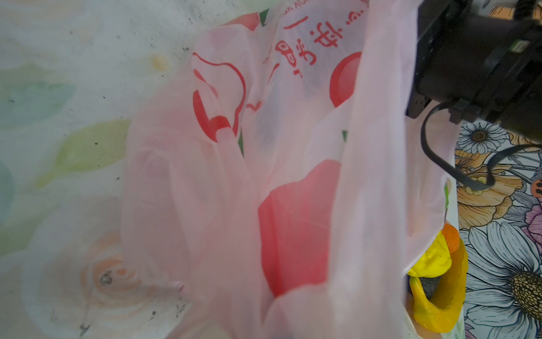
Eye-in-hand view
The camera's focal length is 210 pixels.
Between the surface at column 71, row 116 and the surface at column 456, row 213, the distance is eighty-five centimetres.
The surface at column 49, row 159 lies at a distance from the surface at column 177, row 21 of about thirteen centimetres.
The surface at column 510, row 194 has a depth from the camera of sixty-two centimetres.
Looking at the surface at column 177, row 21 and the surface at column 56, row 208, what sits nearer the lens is the surface at column 56, row 208.
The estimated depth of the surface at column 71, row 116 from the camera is twelve centimetres.
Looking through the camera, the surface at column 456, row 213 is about sixty-three centimetres away.
